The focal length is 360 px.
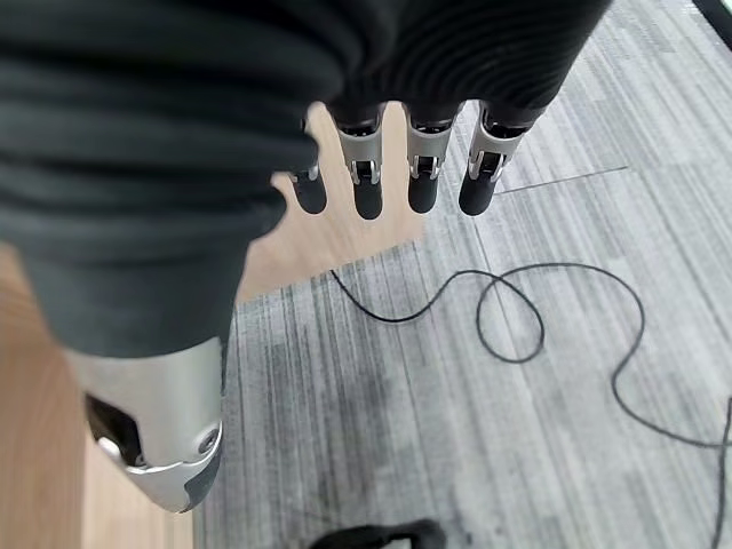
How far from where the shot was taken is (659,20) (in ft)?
2.513

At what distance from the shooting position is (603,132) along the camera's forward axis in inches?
26.86

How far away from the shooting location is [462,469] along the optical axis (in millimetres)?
514

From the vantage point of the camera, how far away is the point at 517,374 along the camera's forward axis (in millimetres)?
550

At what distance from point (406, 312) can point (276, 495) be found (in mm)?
342

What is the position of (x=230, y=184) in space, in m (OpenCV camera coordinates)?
(-0.016, -0.014, 0.048)

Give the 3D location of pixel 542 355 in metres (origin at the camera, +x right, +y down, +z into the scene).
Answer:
(0.300, 0.096, 0.556)

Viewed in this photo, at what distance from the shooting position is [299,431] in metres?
0.560

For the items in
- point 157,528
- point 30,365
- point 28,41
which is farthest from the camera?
point 30,365

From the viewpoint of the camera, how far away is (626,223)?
0.613 metres

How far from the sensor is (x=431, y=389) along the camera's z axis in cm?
55.8

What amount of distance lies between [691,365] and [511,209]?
35.4 cm

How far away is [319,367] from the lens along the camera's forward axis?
0.591m

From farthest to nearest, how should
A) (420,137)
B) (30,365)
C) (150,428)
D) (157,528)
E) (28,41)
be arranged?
(30,365) → (157,528) → (420,137) → (150,428) → (28,41)

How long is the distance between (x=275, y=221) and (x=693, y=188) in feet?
2.764

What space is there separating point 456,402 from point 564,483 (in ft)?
0.559

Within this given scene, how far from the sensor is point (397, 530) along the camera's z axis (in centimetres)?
49.8

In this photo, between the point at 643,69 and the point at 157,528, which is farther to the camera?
the point at 643,69

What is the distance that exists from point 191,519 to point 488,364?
18.98 inches

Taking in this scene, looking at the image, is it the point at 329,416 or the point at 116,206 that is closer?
the point at 116,206

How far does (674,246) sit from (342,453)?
630 mm

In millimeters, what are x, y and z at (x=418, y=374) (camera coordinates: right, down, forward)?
(111, 129, 568)
